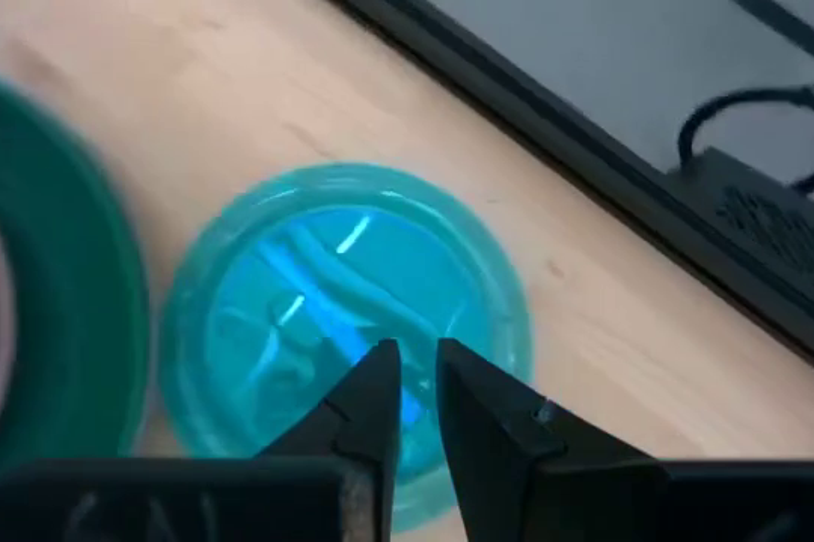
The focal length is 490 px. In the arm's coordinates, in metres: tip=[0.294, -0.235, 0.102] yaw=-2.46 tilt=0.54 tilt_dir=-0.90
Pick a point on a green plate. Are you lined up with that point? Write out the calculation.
Green plate: at (76, 398)
Going straight down, the gripper lands at: (393, 362)
Gap right in the picture ≈ -0.115 m
Gap up in the picture ≈ -0.013 m
Picture right, in the arm's axes = (cos(yaw), sin(yaw)) = (cos(-2.46), sin(-2.46)) = (-0.777, -0.630)
Picture up, in the arm's axes = (-sin(yaw), cos(yaw)) = (0.630, -0.777)
Move = gap right * picture right + gap up * picture up = -0.115 * (-0.777, -0.630) + (-0.013) * (0.630, -0.777) = (0.081, 0.083) m
Target = tip + move = (0.294, -0.235) + (0.081, 0.083) = (0.375, -0.152) m
Distance to move = sqrt(0.081^2 + 0.083^2) = 0.116 m
Lined up (within 0.02 m)? 0.116 >= 0.02, so no
